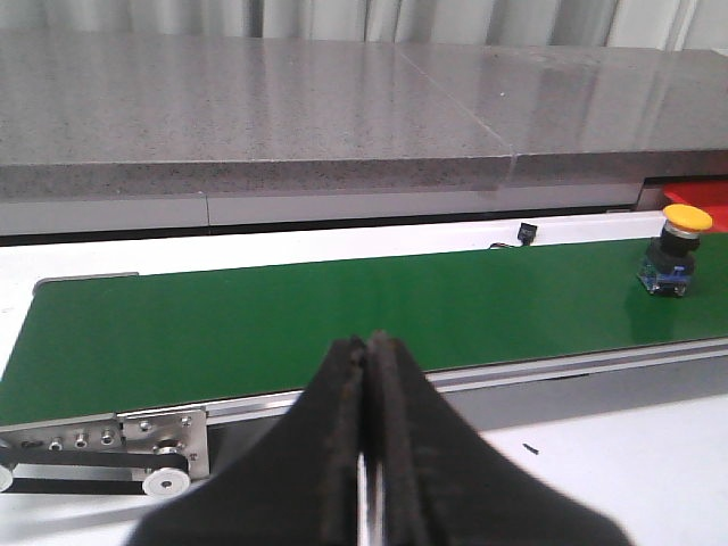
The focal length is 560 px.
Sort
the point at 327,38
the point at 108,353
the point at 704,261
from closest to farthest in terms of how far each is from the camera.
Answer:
the point at 108,353 → the point at 704,261 → the point at 327,38

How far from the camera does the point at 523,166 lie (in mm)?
704

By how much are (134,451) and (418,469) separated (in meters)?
0.342

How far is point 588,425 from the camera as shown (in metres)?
0.454

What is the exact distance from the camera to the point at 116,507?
1.204ft

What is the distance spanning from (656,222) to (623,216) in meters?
0.043

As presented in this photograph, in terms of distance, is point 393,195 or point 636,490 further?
point 393,195

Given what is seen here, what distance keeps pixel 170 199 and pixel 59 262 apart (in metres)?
0.129

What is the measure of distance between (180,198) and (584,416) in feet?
1.531

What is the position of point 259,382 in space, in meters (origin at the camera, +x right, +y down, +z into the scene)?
(-0.071, 0.091, 0.377)

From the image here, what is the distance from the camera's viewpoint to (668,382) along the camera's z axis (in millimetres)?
502

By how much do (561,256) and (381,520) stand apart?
49.0 cm

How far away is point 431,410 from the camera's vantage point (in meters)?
0.087

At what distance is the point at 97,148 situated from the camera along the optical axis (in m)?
0.613

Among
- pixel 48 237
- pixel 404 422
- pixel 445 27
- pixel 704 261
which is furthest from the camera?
pixel 445 27

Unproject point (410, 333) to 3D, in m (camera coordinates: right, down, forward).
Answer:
(0.035, 0.067, 0.431)

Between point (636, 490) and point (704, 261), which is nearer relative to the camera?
point (636, 490)

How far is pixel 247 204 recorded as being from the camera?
658mm

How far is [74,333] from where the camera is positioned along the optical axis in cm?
40.4

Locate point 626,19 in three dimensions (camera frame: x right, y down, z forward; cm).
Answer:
(62.9, -54.9, 135.6)

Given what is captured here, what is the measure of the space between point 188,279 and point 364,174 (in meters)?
0.266

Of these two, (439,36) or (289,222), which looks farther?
(439,36)

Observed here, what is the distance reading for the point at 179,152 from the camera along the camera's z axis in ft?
2.038
